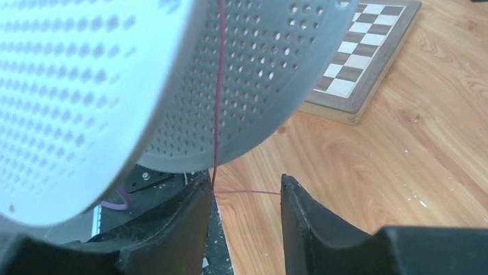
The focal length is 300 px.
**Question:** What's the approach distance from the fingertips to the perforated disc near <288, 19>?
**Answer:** approximately 24 millimetres

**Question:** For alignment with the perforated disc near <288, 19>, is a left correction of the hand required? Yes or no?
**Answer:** no

